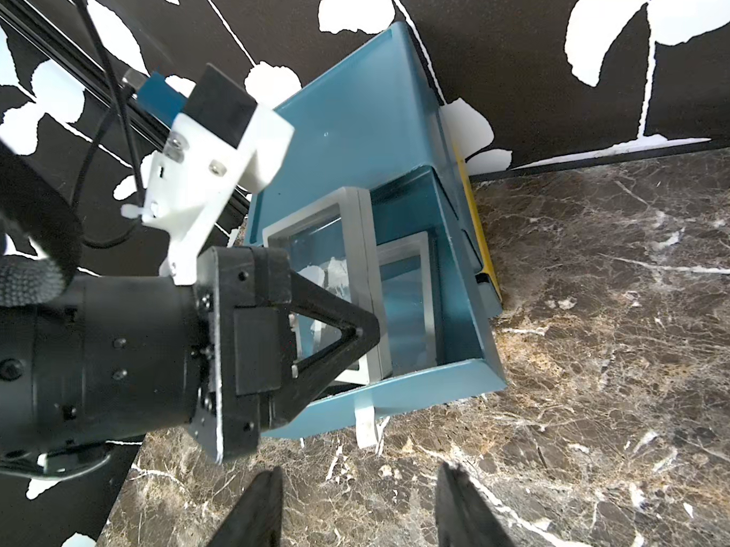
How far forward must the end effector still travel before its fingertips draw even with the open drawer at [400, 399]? 11.7cm
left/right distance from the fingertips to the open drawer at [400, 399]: right: 2.9cm
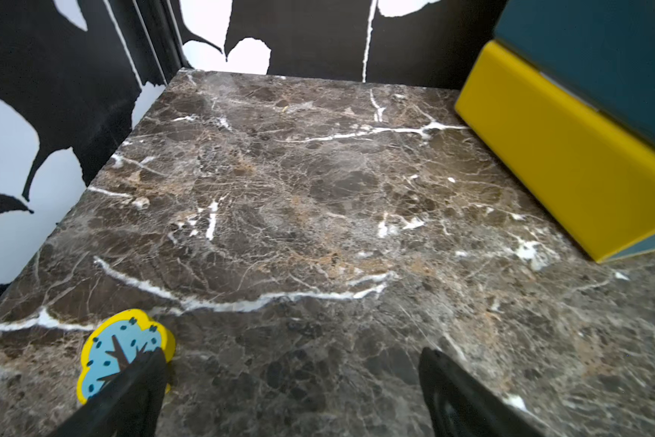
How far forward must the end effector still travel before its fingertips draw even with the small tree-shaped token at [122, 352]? 3.6cm
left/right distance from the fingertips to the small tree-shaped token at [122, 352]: left: 10.1cm
